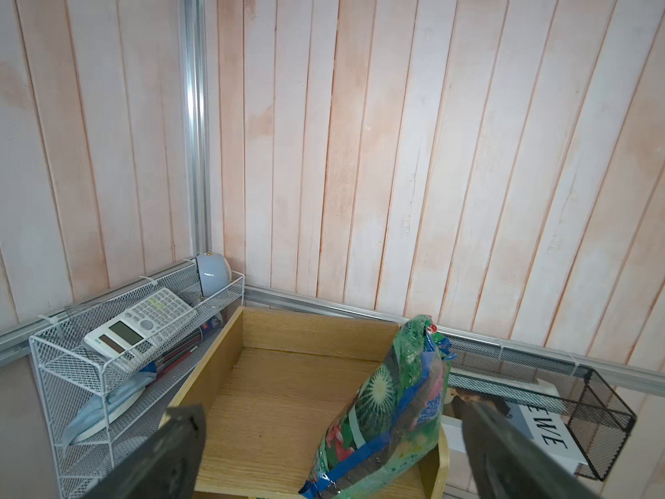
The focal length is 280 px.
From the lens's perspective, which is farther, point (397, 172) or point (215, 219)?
point (215, 219)

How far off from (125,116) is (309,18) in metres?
0.367

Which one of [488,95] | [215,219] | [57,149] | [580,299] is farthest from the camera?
[215,219]

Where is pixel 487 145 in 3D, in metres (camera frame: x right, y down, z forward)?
(0.280, -0.175, 0.506)

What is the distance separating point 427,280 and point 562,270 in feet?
0.802

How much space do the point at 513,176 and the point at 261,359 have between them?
0.559 m

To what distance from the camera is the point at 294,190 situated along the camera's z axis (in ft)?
2.030

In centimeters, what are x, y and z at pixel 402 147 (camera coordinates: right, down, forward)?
(13.5, -18.4, 54.4)

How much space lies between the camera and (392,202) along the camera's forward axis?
57.3 centimetres

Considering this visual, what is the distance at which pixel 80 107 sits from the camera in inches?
16.56

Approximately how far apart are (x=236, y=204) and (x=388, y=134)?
1.217ft

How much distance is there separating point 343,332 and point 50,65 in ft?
1.885

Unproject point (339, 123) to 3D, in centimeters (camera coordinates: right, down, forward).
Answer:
(1.4, -23.5, 56.2)

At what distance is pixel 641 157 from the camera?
451mm

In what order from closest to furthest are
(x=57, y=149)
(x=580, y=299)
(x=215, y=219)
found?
(x=57, y=149)
(x=580, y=299)
(x=215, y=219)

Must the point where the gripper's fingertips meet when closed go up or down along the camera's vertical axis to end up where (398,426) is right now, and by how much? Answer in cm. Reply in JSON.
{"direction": "down", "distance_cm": 8.4}

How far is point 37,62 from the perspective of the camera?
0.368 metres

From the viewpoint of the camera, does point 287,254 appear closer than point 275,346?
No

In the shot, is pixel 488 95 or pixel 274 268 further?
pixel 274 268

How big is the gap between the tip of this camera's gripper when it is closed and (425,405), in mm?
144

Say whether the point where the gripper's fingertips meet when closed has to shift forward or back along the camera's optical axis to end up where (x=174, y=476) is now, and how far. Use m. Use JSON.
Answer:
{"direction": "back", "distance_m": 0.019}

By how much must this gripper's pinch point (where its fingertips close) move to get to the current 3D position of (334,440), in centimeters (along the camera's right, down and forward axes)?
(0.1, 14.2, 20.5)

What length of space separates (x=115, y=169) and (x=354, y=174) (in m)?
0.426

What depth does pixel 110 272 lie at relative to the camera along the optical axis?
49.7 cm

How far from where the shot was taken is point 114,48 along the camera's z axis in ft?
1.490

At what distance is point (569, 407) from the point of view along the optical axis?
42.4 centimetres

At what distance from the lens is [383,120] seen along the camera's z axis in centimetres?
54.1
